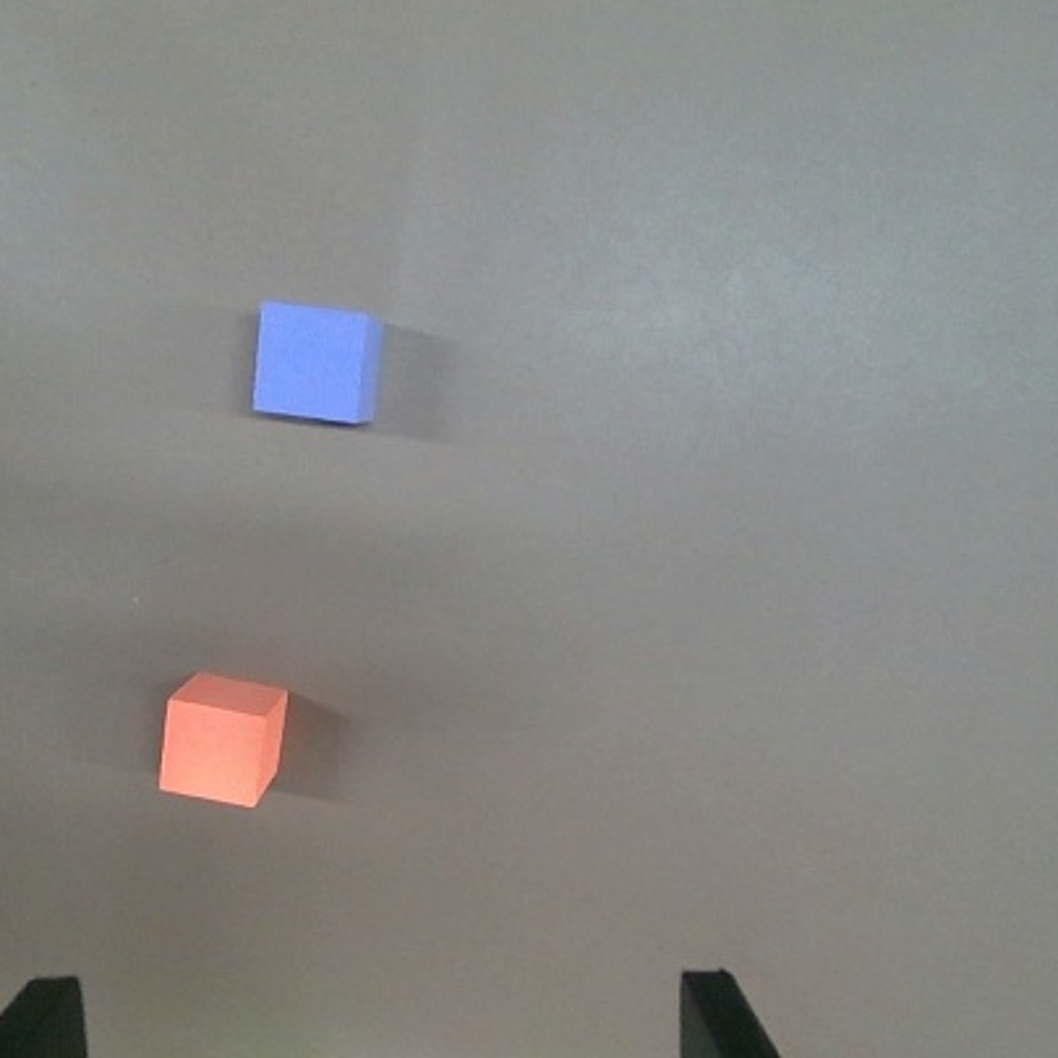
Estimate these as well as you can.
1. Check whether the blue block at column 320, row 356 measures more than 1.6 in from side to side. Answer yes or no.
Yes
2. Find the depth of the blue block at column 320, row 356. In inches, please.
Roughly 22.2 in
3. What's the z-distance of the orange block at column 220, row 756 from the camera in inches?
Roughly 24.2 in
